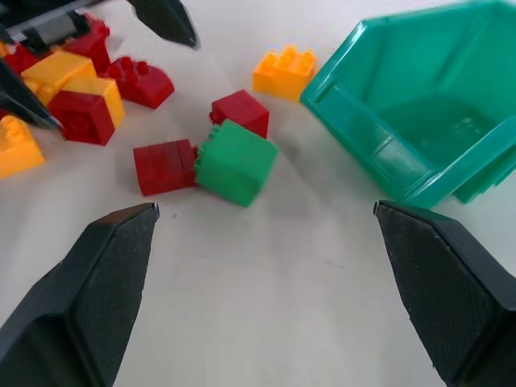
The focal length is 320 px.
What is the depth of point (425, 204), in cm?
15.8
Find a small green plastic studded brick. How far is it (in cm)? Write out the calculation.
Location: (235, 160)
Opposite edges: (200, 146), (266, 179)
Size in the image = √((266 - 200)² + (179 - 146)²) = 74 px
True size ≈ 4.2 cm
Depth = focal length · true size / size in the image = 320 · 4.2 / 74 = 18.2 cm
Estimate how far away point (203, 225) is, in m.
0.19
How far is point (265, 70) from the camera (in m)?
0.26
